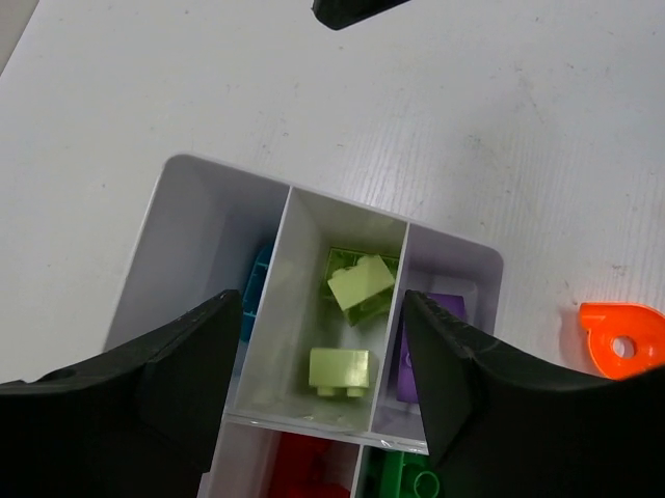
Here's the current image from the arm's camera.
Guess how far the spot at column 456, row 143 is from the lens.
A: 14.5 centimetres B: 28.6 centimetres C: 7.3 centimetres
B: 28.6 centimetres
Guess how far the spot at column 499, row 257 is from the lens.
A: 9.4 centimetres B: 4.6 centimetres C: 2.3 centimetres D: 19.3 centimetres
D: 19.3 centimetres
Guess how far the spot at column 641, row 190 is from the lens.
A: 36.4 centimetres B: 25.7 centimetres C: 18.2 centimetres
B: 25.7 centimetres
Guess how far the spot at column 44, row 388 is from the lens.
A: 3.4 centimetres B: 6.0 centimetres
B: 6.0 centimetres
